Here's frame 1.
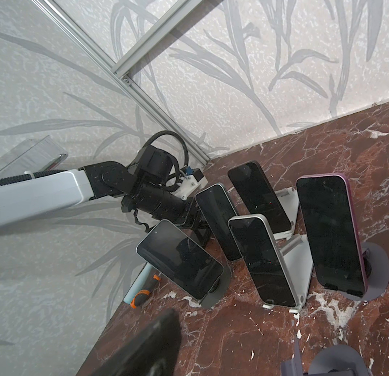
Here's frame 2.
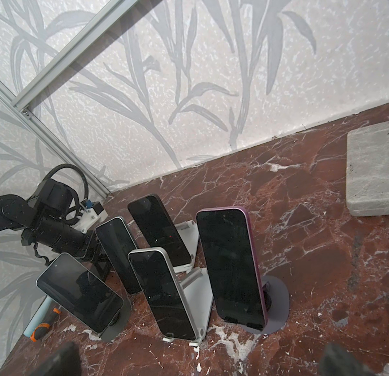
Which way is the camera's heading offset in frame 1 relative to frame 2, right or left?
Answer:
Left.
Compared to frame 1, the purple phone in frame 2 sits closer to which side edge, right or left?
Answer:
Left.
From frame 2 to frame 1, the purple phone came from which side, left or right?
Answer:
Left.
